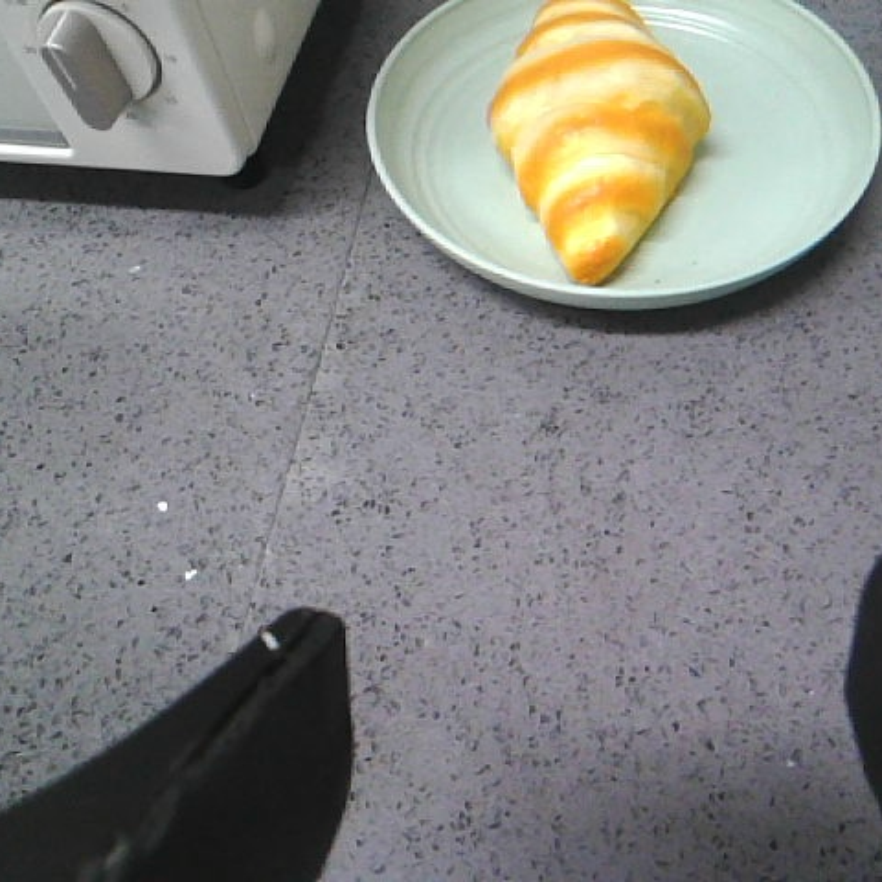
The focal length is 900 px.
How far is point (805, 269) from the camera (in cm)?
34.2
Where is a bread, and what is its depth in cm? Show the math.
Location: (599, 118)
Edges: (528, 205), (655, 36)
Apparent size = sqrt((655 - 528)**2 + (205 - 36)**2) = 211 px
Physical size ~ 7.7 cm
Distance = focal length * physical size / apparent size = 900 * 7.7 / 211 = 32.8 cm
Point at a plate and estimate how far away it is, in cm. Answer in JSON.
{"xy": [787, 157], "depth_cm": 36.4}
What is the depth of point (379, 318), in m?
0.331
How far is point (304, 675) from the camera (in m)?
0.100
